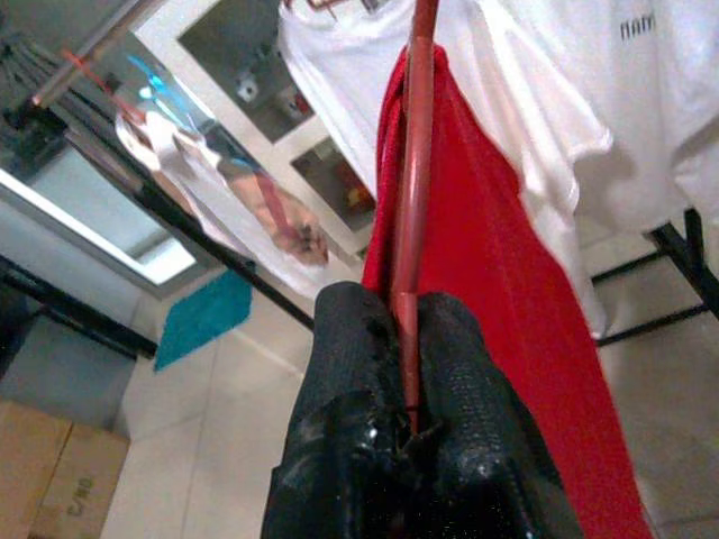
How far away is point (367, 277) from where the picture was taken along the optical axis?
0.339 ft

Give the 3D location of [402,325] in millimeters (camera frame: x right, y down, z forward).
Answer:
(8, 11, 83)

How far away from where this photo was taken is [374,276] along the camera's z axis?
102 mm

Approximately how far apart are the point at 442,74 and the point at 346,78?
0.47m

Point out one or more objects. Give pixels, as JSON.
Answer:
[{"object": "thin red hanger", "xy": [411, 224]}]

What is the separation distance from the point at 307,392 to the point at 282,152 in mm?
996

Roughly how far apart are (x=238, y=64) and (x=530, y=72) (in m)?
0.79

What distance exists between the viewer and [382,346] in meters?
0.07

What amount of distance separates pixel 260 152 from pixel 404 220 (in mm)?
973

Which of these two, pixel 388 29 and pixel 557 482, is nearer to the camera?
pixel 557 482

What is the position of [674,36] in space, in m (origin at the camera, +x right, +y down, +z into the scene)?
(0.288, -0.207, 0.405)

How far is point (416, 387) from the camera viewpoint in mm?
74

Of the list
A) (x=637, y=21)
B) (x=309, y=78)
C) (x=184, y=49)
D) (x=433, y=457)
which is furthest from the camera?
(x=184, y=49)

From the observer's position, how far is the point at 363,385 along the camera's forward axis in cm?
6.3

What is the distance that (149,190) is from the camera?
62.5 cm

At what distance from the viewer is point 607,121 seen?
48.2 centimetres

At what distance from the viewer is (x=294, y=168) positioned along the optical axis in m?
1.06

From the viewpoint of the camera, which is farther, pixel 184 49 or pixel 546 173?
pixel 184 49
